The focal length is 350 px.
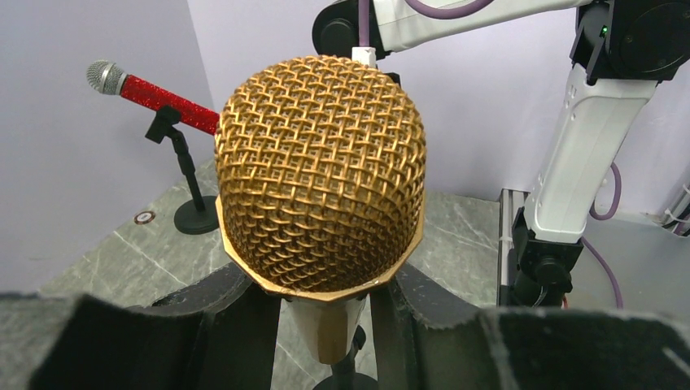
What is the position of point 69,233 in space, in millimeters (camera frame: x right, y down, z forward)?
(-484, 64, 612)

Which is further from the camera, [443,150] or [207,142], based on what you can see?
[207,142]

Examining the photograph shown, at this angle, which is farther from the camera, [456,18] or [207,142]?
[207,142]

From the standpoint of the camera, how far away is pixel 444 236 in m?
0.643

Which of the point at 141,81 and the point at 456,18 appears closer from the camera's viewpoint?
the point at 456,18

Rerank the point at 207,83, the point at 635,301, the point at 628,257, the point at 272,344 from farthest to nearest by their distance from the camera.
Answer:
1. the point at 207,83
2. the point at 628,257
3. the point at 635,301
4. the point at 272,344

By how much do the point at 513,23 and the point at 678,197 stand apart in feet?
1.413

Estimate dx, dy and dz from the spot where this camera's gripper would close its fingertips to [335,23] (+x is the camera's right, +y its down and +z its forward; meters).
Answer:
(-0.001, -0.171, 0.160)

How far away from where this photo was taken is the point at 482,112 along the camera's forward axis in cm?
67.4

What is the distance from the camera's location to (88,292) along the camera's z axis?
1.846 feet

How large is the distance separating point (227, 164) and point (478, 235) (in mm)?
638

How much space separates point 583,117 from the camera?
0.335 metres

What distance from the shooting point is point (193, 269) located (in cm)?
59.7

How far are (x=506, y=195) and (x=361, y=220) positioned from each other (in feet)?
2.448

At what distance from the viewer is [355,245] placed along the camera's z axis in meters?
0.071

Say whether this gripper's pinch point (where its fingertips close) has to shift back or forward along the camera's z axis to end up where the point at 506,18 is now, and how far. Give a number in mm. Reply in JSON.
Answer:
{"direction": "forward", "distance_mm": 152}

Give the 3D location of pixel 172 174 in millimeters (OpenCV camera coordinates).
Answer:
(-395, -53, 803)

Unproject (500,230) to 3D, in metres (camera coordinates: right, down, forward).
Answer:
(0.290, 0.062, 0.652)

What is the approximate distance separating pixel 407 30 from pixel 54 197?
24.36 inches

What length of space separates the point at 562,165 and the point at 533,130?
1.091 ft

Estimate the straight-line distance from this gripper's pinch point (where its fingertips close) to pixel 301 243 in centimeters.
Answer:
8.1

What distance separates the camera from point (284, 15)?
0.701m

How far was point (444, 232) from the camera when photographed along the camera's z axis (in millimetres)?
651

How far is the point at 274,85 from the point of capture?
0.238 ft

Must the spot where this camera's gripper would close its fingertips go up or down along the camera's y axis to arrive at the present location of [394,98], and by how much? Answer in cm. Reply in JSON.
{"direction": "up", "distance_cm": 3.9}

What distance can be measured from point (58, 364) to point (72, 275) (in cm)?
72.2

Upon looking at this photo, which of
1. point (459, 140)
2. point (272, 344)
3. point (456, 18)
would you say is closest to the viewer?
point (272, 344)
